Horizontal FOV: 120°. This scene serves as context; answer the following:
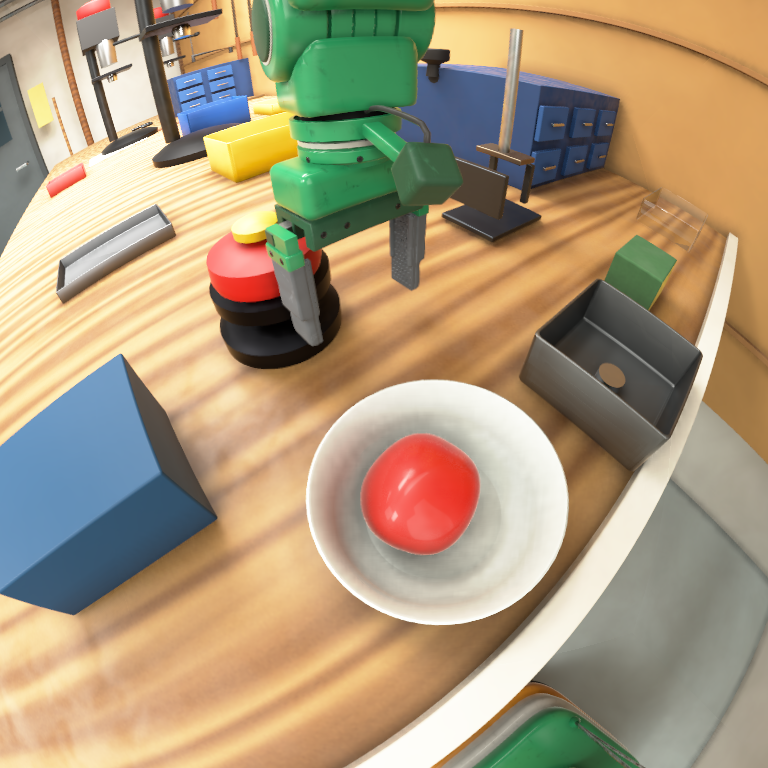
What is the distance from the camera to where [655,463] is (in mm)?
227

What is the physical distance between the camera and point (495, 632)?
0.601 ft

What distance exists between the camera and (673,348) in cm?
27.3

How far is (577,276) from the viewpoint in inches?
15.71

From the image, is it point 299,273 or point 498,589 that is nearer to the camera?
point 498,589

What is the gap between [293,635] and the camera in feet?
0.61

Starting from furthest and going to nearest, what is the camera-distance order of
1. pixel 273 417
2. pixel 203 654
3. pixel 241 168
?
pixel 241 168, pixel 273 417, pixel 203 654

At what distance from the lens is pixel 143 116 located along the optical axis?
2.44 m

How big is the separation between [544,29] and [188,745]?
4.376 feet

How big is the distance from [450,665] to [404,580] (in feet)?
0.21

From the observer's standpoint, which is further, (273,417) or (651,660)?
(651,660)

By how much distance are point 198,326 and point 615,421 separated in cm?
39.8

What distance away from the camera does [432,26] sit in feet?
0.42

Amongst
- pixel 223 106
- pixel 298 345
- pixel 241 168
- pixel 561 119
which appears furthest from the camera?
pixel 223 106

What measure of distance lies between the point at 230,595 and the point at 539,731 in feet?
2.60

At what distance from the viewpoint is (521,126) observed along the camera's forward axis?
0.48 metres

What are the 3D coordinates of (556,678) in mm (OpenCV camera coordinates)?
(509, 870, 755)

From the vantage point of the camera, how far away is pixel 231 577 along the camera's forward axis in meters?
0.21

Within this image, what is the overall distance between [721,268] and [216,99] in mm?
2528

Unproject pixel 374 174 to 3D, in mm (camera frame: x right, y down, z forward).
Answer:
(-6, -129, 201)

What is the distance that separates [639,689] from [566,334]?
1.25m

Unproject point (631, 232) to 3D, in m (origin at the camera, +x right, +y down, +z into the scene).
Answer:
(0.421, -0.258, 0.490)

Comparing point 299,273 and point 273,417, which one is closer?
point 299,273
